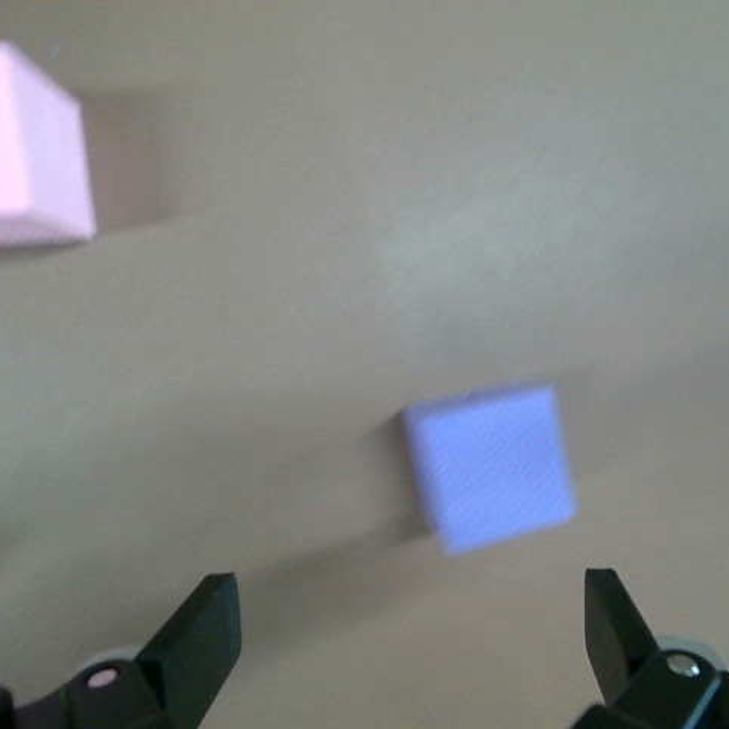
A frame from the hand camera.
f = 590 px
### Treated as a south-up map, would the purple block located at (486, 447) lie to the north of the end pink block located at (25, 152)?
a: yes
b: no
a

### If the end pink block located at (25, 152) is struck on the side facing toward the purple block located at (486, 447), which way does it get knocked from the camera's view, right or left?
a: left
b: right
a

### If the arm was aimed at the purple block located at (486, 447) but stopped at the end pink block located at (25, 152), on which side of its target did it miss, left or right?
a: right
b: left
b

